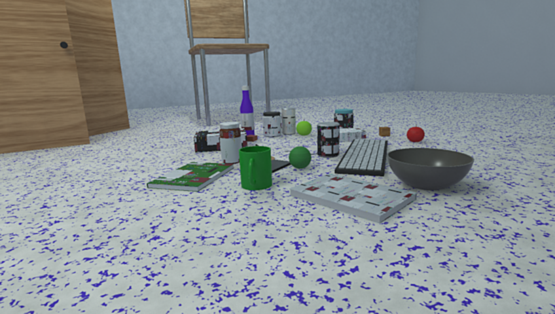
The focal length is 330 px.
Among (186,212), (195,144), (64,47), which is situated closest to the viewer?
(186,212)

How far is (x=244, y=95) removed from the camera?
1.416 metres

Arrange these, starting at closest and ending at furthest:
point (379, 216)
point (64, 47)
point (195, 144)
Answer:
point (379, 216) → point (195, 144) → point (64, 47)

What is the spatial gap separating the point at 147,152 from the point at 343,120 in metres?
0.836

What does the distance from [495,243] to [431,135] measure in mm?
943

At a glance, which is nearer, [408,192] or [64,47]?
[408,192]

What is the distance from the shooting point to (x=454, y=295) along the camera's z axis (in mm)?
394

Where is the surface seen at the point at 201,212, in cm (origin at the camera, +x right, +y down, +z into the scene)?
(-15.5, 11.5, 66.8)

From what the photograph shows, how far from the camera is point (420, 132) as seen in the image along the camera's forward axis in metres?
1.219

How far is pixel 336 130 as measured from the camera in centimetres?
105.2

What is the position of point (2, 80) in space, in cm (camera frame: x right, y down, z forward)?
(-108.8, -30.4, 128.6)

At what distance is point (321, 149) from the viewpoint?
107.1 centimetres

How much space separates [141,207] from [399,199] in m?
0.548

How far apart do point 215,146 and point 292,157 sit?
0.408m

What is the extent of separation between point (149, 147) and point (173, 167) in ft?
1.273

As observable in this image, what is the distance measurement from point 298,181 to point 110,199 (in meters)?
0.453

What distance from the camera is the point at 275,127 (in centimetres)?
146.0

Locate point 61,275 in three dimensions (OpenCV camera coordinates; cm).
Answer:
(-31.0, 17.0, 46.8)

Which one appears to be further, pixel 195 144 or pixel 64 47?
pixel 64 47

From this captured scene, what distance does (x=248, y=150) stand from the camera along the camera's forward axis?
0.836 meters

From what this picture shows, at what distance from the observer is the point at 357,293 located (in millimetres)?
405

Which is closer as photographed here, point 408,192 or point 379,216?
point 379,216

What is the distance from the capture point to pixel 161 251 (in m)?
0.522
